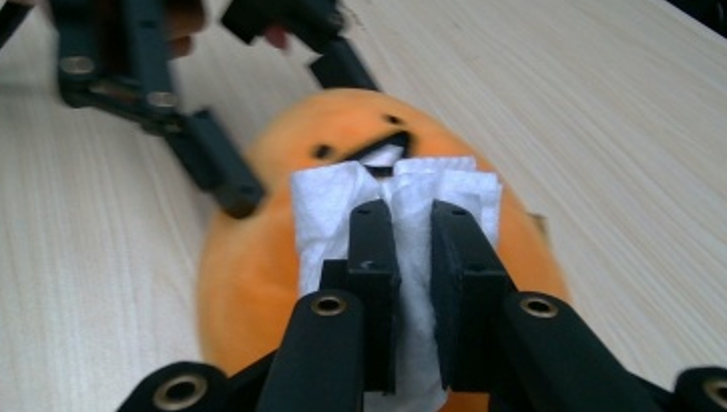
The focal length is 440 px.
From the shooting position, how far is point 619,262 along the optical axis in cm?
24.1

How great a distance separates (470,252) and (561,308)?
17 millimetres

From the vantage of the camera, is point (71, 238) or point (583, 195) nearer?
point (71, 238)

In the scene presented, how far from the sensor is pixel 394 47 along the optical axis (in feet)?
1.112

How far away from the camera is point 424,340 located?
0.293 ft

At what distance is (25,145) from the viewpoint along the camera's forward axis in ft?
0.790

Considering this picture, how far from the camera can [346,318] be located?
65mm

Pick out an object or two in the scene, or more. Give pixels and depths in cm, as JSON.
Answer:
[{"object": "folded white wipe", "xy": [394, 197], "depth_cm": 10.7}]

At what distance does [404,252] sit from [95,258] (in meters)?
0.175

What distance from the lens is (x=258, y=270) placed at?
0.362 ft

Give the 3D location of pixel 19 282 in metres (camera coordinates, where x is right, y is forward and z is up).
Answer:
(-0.155, 0.195, -0.034)

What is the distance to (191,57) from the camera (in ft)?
0.995

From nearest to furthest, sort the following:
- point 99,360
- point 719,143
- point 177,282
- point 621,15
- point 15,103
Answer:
point 99,360 < point 177,282 < point 15,103 < point 719,143 < point 621,15

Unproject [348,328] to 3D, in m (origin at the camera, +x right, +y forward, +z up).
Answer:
(-0.002, 0.063, -0.018)

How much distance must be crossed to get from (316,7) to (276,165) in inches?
2.77

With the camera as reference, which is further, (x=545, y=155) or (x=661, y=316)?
(x=545, y=155)

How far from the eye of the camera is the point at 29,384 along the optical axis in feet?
0.562

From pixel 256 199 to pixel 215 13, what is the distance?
276mm
